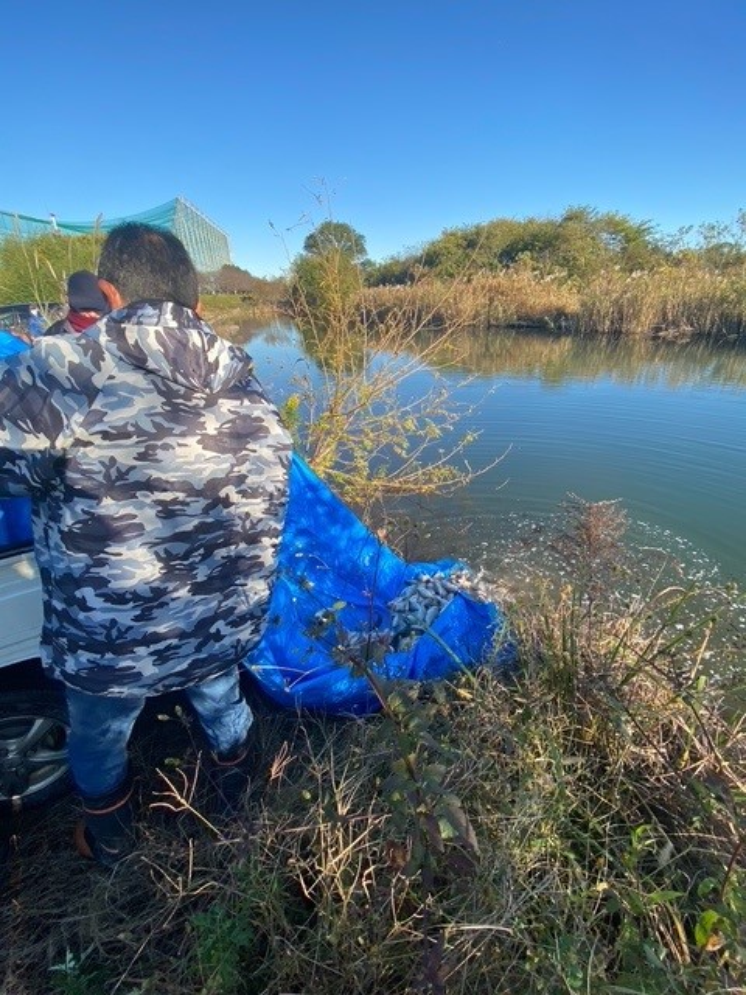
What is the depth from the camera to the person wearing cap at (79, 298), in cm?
176.6
